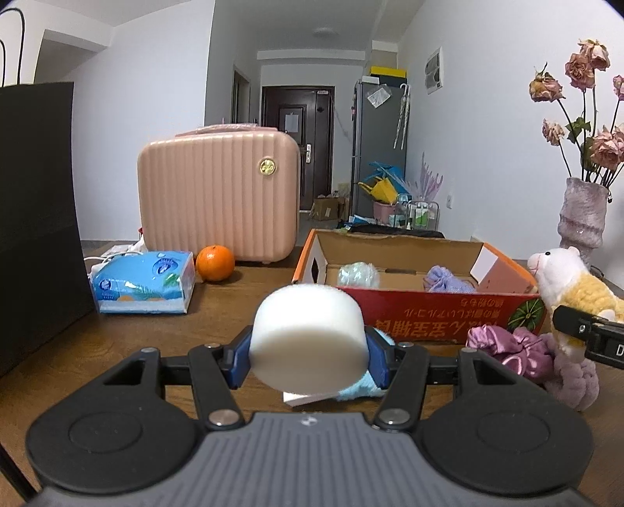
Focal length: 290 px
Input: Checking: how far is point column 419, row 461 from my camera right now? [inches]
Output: 1.7
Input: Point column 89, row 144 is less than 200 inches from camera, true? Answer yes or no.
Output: Yes.
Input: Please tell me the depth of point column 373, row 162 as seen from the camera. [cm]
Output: 268.1
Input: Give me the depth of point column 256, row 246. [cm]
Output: 50.7
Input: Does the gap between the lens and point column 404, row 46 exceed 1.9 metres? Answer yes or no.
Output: Yes.
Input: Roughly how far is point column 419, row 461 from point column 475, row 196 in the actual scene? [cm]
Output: 170.3
